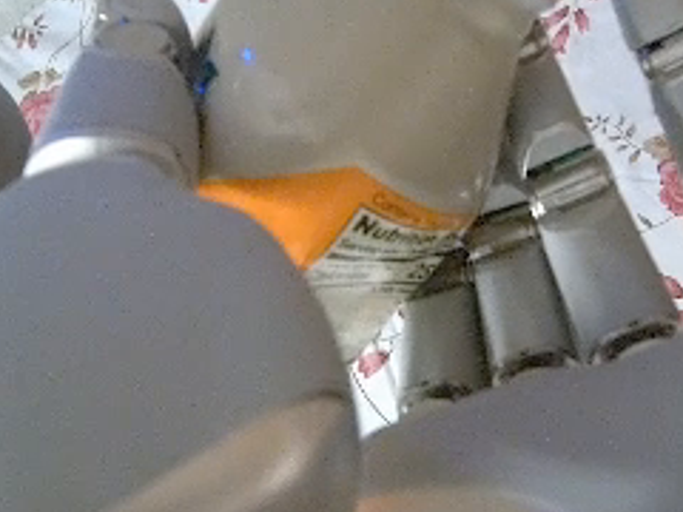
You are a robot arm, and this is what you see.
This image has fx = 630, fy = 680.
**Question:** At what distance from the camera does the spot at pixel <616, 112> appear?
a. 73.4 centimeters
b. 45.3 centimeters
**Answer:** b

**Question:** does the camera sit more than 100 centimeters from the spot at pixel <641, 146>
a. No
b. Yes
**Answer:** a

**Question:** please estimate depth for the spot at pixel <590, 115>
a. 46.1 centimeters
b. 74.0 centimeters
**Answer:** a

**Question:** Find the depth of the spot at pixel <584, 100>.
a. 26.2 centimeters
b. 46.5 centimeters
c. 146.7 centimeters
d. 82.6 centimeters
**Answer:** b

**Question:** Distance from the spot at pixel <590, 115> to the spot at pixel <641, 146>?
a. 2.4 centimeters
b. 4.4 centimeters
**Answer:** b

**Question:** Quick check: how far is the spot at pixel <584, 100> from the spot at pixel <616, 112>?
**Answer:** 2.5 centimeters

